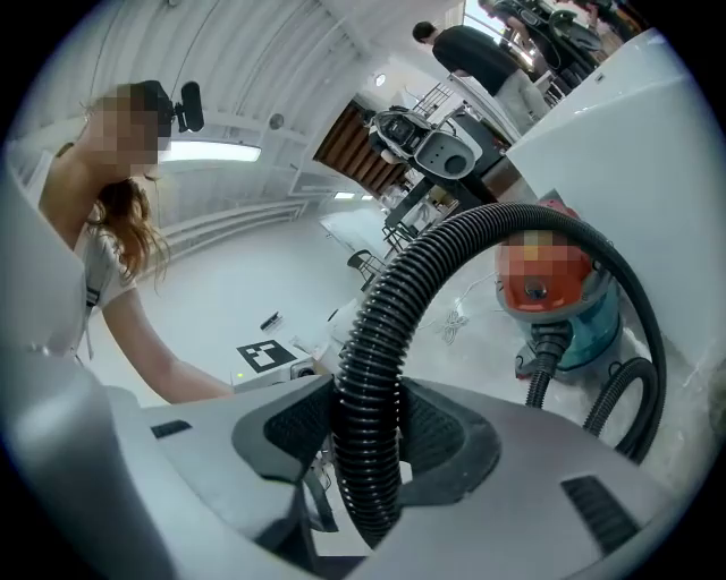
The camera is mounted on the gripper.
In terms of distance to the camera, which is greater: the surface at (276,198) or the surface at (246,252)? surface at (276,198)
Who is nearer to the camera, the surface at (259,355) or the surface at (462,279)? surface at (259,355)
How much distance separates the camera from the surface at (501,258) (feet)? 1.1
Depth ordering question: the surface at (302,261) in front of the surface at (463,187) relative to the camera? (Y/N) N
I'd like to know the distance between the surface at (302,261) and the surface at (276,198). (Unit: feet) 4.3
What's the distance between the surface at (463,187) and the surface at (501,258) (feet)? 4.8
